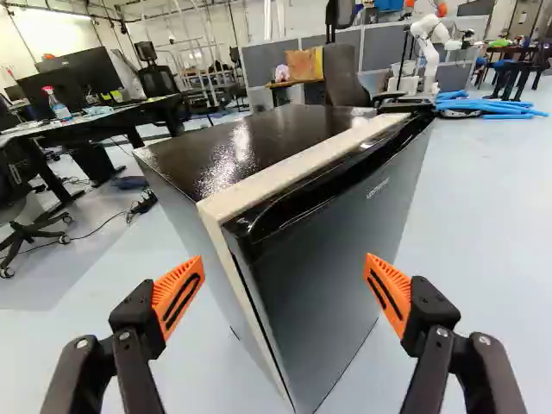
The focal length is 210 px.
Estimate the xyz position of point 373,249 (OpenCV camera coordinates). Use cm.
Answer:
(18.8, 7.2, 43.1)

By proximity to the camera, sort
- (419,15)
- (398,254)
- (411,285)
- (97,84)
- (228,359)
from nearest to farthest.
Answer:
(411,285)
(228,359)
(398,254)
(97,84)
(419,15)

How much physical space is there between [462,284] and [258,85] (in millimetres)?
3271

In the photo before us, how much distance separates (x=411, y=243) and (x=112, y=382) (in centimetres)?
153.0

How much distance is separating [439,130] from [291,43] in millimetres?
2206

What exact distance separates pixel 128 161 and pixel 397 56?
4333 mm

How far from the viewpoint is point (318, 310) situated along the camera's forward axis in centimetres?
33.9

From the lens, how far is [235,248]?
0.628ft

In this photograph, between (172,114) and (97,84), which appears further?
(172,114)

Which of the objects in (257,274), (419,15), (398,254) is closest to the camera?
(257,274)

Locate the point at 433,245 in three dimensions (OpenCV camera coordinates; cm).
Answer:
(82.8, 16.6, 113.5)

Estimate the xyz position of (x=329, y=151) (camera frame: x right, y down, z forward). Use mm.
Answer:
(62, -89, 287)

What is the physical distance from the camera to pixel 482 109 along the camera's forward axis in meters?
2.79

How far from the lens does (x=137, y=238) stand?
1.55 meters

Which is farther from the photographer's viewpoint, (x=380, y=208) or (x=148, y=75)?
(x=148, y=75)

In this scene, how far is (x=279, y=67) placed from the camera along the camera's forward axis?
8.858ft

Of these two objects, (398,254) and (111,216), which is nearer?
(398,254)

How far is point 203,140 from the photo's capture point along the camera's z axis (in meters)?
0.41

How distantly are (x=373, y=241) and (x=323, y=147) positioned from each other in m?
0.22

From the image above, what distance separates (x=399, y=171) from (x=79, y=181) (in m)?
3.79

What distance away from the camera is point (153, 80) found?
84.82 inches

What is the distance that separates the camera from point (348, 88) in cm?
144.1

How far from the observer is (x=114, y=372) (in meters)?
0.10
